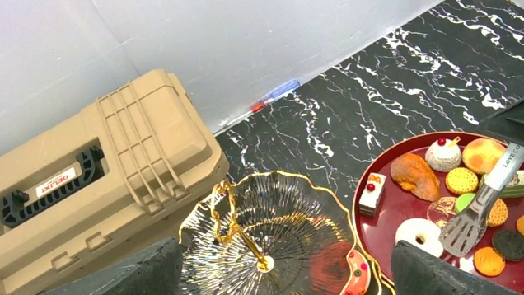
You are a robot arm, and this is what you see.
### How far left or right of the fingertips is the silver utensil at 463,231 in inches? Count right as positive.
+9.0

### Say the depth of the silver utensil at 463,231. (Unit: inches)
18.4

